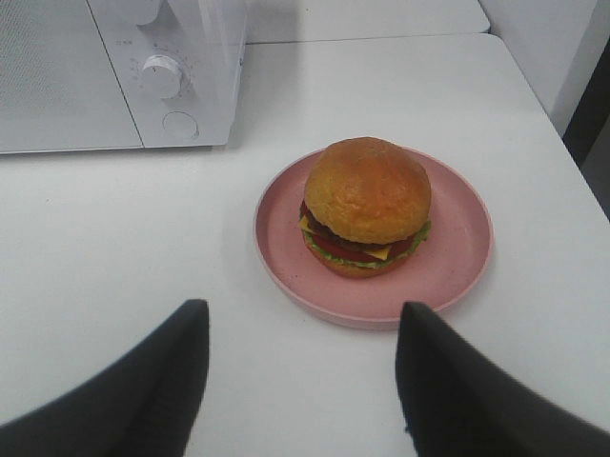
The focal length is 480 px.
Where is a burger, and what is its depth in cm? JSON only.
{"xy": [365, 207], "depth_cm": 34.2}
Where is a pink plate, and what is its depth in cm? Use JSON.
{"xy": [448, 264], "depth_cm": 40.4}
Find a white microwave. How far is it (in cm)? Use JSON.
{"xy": [100, 73], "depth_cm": 43.8}
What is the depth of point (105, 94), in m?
0.455
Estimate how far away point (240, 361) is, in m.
0.375
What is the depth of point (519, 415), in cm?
7.0
